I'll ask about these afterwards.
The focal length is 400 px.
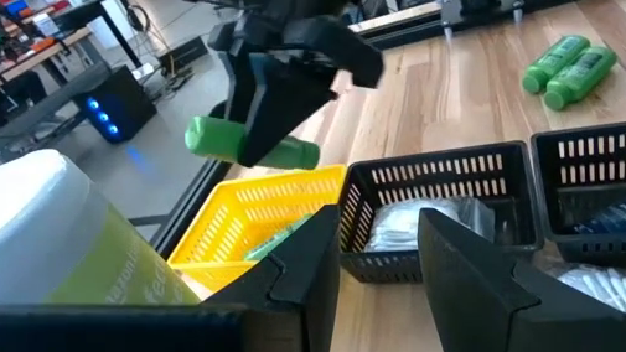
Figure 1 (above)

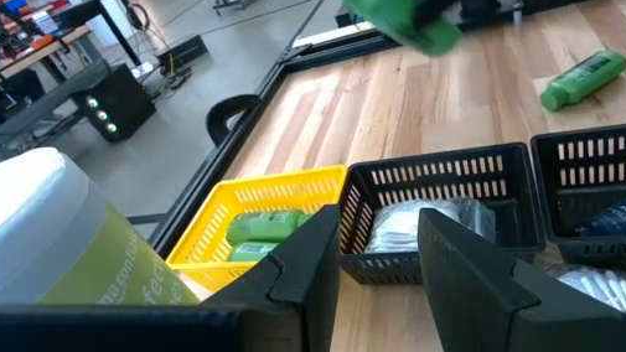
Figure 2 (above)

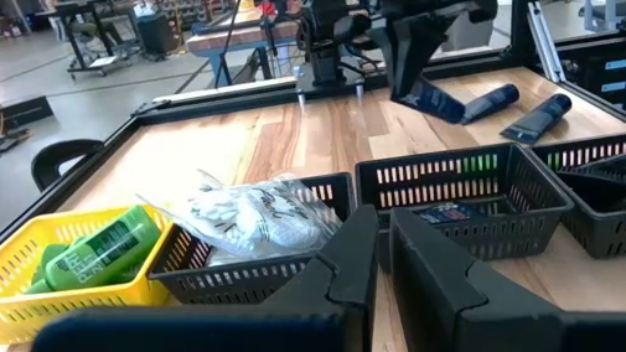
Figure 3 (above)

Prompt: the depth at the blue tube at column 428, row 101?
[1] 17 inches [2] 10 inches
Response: [1] 17 inches

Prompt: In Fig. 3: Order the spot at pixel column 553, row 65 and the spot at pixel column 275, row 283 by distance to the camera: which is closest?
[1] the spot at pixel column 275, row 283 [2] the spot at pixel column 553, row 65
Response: [1] the spot at pixel column 275, row 283

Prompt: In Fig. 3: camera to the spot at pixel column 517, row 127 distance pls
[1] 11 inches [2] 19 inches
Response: [2] 19 inches

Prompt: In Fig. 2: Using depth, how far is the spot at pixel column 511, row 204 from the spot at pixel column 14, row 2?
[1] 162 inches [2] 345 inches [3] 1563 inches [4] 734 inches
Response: [1] 162 inches

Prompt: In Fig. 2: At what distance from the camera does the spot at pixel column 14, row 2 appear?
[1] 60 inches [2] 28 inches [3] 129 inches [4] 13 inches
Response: [3] 129 inches

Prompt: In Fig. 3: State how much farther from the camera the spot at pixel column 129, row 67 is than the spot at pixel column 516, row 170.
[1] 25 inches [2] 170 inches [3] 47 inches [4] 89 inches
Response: [2] 170 inches

